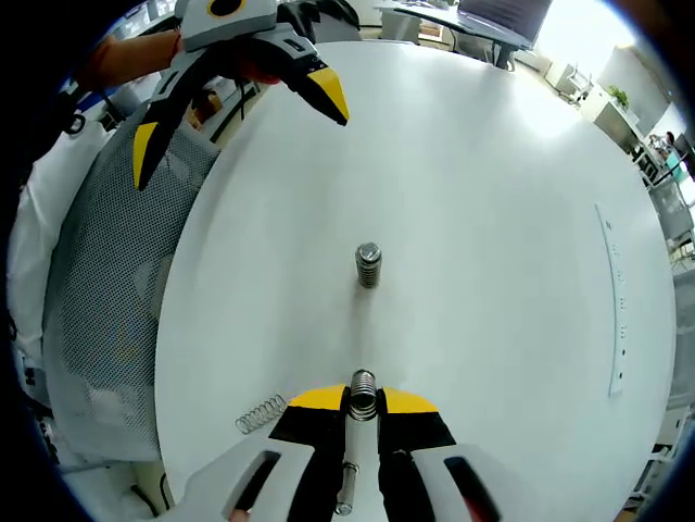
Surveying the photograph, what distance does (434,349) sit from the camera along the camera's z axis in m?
0.17

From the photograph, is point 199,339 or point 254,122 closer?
point 199,339

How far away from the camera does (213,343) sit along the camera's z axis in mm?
175

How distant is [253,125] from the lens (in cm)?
24.9

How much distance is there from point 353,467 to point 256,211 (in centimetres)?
24.9

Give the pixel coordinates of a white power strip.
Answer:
(619, 295)

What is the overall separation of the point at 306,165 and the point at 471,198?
17.5 cm

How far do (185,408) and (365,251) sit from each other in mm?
234

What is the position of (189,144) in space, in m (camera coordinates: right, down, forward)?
(-0.223, -0.178, 0.204)

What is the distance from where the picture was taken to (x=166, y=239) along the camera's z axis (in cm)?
21.3

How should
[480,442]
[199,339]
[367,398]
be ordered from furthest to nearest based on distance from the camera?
[199,339]
[480,442]
[367,398]

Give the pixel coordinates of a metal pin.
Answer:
[346, 487]

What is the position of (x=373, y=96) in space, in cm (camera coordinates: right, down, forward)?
(2.1, -26.2, 25.5)

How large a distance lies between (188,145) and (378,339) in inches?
12.95

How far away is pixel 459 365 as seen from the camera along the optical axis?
0.17 metres

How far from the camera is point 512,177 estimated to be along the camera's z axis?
21.2cm

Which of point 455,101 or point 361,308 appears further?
point 455,101

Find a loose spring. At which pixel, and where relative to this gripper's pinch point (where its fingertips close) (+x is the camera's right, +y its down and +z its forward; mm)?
[262,413], offset (-85, 52, 33)

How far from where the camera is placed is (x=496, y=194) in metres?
0.20

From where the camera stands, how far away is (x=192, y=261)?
19.7 centimetres
